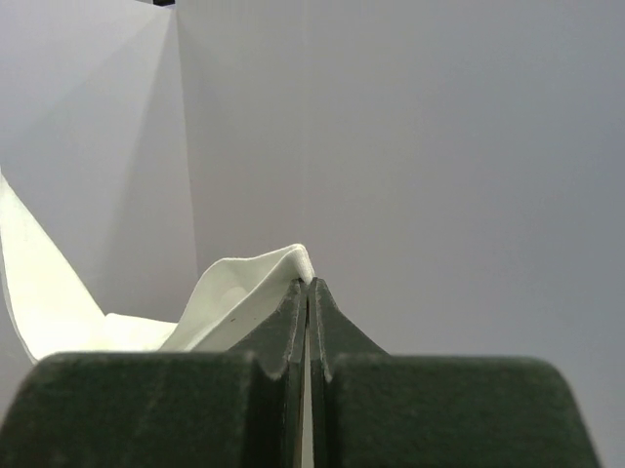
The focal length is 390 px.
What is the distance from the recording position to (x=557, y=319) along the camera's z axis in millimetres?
664

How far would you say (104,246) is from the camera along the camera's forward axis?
92.4cm

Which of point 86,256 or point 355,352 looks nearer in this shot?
point 355,352

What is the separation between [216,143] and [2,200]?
0.684 meters

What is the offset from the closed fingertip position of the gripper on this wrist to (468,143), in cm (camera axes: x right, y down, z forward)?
(27.4, -18.5, 52.1)

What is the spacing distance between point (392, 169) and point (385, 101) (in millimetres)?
129

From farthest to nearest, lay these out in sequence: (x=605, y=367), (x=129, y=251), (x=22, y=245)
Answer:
(x=129, y=251)
(x=605, y=367)
(x=22, y=245)

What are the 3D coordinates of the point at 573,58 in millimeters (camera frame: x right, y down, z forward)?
(385, -266, 559)

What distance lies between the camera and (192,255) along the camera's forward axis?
1.155 m

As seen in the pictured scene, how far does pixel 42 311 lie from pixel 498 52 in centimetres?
70.4

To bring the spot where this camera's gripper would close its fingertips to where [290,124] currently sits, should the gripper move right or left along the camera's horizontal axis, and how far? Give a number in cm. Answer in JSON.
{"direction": "left", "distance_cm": 4.9}

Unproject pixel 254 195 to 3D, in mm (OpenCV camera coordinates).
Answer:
(-149, -110, 982)

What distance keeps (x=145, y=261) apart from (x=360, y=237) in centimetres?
58.7

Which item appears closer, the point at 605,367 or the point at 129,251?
the point at 605,367

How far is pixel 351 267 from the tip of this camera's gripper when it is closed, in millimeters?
733

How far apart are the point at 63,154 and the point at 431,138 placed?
75.3 centimetres

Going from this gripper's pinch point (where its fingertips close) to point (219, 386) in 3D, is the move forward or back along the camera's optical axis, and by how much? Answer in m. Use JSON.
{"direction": "back", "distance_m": 0.117}

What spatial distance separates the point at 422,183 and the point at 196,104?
24.80 inches

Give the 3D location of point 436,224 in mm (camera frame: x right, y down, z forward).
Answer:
(238, -26, 740)

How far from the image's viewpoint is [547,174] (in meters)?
0.615

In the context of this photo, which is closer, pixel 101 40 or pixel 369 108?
pixel 369 108

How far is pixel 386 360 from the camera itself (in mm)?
34

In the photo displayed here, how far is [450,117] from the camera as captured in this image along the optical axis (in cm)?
67.6

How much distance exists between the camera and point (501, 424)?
0.030m

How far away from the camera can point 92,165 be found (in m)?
0.858

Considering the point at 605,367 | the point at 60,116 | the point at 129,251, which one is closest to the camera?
the point at 605,367

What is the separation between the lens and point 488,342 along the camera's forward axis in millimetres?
743
